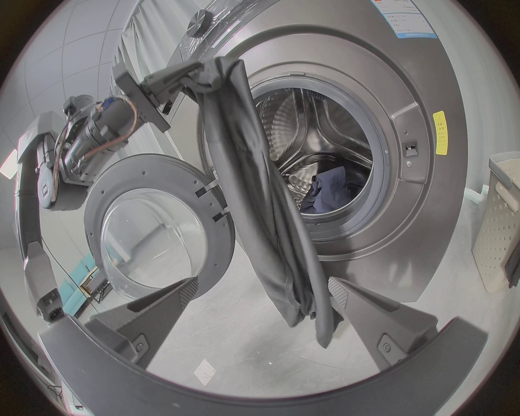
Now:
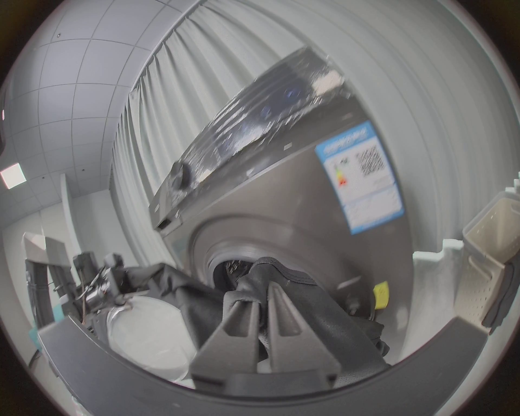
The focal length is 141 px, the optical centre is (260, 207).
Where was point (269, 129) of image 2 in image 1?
out of view
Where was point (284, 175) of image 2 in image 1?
out of view
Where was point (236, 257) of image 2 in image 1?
[263, 91]
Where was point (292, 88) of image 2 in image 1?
out of view
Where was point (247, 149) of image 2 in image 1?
out of view
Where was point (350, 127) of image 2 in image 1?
out of view
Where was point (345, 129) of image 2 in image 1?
out of view
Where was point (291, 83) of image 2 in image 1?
out of view
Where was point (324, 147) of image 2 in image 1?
out of view
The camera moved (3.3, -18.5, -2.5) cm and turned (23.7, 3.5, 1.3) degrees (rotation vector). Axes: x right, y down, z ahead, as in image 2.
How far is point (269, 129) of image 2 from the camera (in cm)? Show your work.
Match in image 1: out of view, so can't triangulate
Depth ≈ 15.0 cm
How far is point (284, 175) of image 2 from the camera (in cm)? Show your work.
Match in image 1: out of view, so can't triangulate
Depth ≈ 16.8 cm
